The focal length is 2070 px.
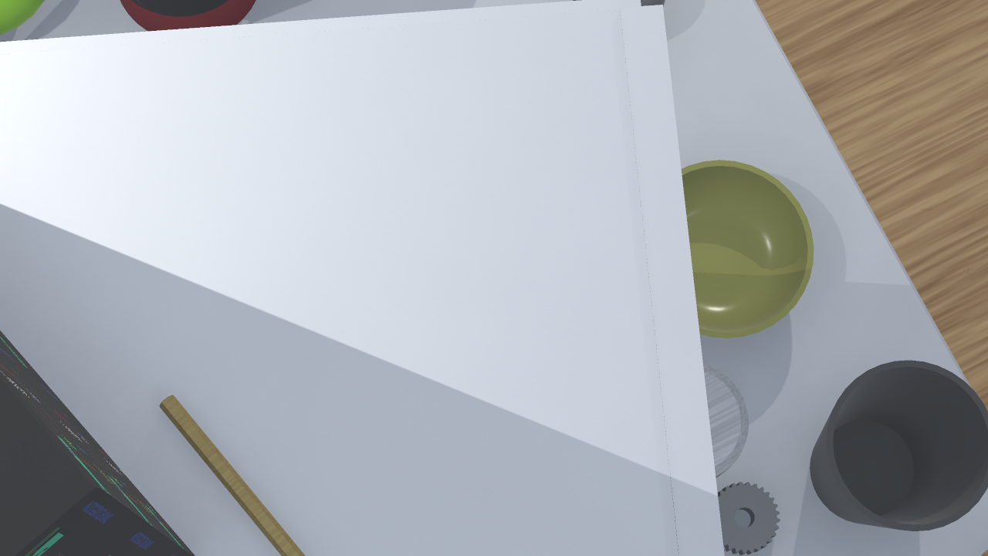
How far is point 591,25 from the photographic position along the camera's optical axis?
64.2 centimetres

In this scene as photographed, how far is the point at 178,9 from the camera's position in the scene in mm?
1006

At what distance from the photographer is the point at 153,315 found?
618mm

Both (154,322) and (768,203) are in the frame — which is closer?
(154,322)

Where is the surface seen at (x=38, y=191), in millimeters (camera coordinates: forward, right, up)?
(624, -137, 26)

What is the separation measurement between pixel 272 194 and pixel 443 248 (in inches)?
2.13

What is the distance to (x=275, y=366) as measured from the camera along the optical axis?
61.6cm

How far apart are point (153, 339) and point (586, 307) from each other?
0.425ft

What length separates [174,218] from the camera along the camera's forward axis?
24.56 inches

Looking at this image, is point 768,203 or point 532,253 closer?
point 532,253

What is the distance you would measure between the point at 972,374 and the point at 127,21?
1138 millimetres

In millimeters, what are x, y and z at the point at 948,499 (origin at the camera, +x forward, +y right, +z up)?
(958, 210, -102)

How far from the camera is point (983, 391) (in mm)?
1967

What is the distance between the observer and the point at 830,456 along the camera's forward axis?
0.928 metres

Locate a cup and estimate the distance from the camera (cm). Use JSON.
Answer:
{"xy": [903, 449], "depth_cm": 102.5}

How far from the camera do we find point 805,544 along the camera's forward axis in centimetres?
101.7

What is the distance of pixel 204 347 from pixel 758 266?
1.568 ft

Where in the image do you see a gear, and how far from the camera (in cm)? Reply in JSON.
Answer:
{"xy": [758, 515], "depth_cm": 100.8}

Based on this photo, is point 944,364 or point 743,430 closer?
point 743,430
